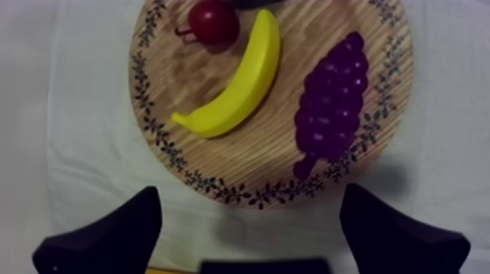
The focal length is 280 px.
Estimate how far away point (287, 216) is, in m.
0.30
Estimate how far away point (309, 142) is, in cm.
22.2
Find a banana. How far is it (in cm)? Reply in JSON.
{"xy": [218, 116], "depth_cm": 27.5}
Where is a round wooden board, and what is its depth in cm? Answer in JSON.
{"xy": [233, 167], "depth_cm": 30.7}
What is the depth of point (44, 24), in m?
0.38
